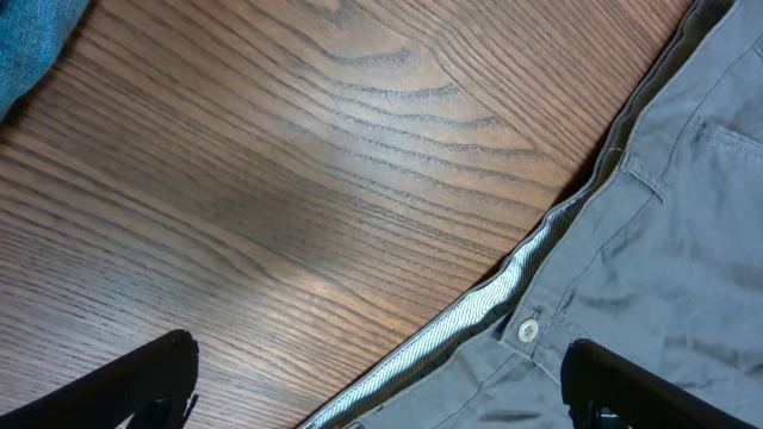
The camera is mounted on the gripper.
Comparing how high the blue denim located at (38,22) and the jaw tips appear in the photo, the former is higher.
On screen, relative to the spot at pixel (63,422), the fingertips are higher.
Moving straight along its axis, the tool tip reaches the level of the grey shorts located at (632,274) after 0.155 m.
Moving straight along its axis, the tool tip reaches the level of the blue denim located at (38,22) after 0.075 m.
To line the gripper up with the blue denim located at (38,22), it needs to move 0.116 m to the left.
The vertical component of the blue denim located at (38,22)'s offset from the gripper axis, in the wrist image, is 0.074 m up.
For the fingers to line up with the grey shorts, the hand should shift 0.177 m to the right.
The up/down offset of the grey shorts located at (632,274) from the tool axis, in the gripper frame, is 0.084 m down.
